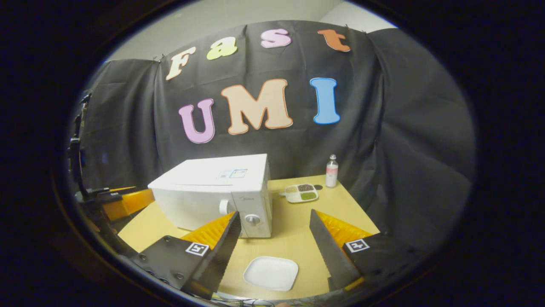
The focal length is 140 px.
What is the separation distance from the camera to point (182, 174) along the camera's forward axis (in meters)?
0.427

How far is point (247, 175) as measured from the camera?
380 millimetres

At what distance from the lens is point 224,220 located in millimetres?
119

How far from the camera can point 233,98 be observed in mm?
654

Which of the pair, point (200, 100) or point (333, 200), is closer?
point (333, 200)

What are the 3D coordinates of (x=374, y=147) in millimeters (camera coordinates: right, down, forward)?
(658, -73, 699)

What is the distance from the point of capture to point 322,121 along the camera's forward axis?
685mm

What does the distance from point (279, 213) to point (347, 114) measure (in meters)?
0.683

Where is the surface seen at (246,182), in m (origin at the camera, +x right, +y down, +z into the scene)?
(-0.067, 0.074, 0.345)

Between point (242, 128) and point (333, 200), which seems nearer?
point (333, 200)

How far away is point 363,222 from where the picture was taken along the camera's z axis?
362mm

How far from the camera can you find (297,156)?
761 millimetres

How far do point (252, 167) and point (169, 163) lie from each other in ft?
2.434

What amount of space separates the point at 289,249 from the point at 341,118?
74.9 centimetres

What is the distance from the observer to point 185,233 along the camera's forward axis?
373mm

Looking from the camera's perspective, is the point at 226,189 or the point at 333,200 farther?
the point at 333,200

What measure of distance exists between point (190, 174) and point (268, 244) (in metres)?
0.383

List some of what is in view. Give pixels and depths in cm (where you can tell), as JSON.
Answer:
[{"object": "empty white square plate", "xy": [271, 273]}, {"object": "small bottle", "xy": [331, 172], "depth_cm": 62.1}, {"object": "knob", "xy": [252, 219], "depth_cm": 33.1}, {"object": "microwave", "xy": [213, 187], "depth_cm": 33.0}]
